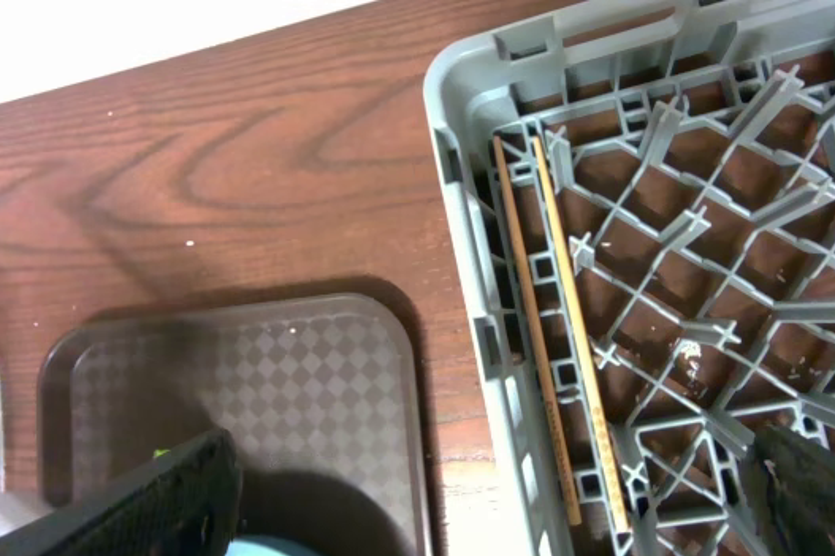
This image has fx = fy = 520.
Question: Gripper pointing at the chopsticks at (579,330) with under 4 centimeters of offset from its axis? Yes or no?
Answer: No.

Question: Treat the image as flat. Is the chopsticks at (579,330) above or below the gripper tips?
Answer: Above.

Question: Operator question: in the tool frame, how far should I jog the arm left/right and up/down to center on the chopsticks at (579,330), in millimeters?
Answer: right: 55, then down: 80

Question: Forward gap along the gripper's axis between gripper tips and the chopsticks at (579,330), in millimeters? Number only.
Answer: 194

